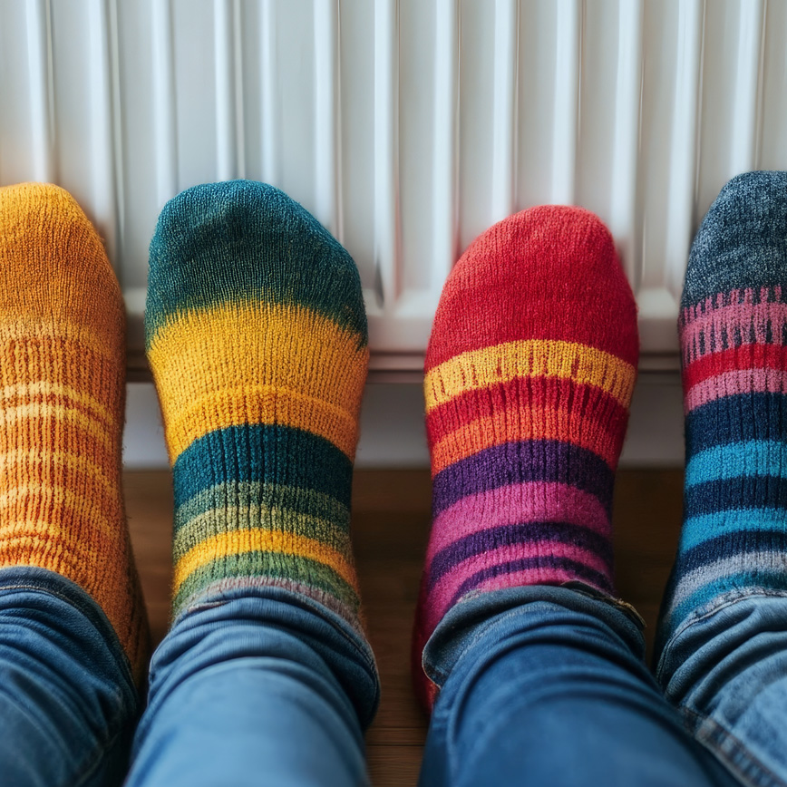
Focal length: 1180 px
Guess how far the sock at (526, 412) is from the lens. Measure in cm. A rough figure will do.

54

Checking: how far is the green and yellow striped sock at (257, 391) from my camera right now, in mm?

533

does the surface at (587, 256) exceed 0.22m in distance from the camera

yes

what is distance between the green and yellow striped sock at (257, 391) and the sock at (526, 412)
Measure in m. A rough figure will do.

0.12

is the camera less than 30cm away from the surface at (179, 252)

no

